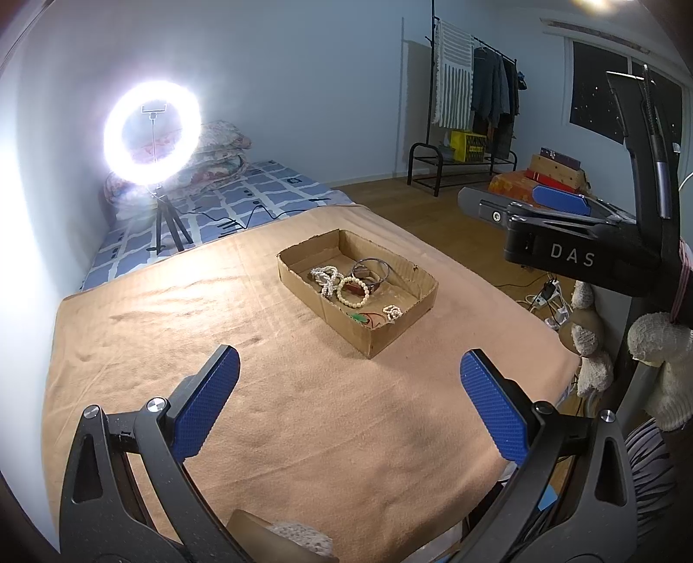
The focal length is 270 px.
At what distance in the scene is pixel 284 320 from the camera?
0.443 m

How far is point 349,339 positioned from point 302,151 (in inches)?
67.62

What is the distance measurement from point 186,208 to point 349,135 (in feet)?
4.688

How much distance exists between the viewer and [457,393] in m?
0.327

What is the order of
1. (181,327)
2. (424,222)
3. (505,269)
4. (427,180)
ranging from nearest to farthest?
(181,327) → (505,269) → (424,222) → (427,180)

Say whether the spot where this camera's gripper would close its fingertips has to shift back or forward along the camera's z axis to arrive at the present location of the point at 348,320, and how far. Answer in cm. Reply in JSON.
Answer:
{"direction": "forward", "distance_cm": 23.9}

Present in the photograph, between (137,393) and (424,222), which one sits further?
(424,222)

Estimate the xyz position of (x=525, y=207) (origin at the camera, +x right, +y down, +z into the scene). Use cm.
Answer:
(8.5, -3.1, 10.4)

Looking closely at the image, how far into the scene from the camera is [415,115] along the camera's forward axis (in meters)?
2.092

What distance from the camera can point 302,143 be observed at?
1.741m

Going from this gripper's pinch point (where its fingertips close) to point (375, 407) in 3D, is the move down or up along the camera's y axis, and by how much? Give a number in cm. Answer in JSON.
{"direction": "down", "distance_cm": 14.0}

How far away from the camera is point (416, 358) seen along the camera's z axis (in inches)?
14.99

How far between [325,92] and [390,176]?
98.4 cm

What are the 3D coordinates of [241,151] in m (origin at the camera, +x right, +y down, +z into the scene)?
(-0.507, -0.581, 1.115)

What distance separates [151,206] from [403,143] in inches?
81.87

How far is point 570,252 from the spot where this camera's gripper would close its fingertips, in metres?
0.114

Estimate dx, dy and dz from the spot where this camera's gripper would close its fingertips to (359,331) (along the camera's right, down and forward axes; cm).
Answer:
(1.7, 4.5, 23.2)

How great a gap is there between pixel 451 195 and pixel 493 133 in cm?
94.5

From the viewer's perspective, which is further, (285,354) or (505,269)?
(505,269)

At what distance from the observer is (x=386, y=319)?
43.3 cm

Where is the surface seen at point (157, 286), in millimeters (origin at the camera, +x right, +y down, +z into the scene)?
(-437, 31, 504)

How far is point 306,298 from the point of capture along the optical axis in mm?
452

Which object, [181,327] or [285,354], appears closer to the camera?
[285,354]

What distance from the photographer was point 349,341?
404mm

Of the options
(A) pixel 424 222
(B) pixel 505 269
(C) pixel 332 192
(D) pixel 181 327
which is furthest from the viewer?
(A) pixel 424 222

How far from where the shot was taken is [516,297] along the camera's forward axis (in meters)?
0.975

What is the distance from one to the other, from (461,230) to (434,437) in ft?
4.670
